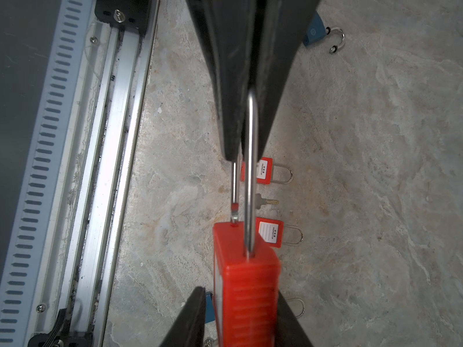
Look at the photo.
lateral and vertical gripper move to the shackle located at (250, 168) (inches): 0.3 right and 2.5 up
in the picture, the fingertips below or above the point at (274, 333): above
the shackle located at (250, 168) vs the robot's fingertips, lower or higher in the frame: higher
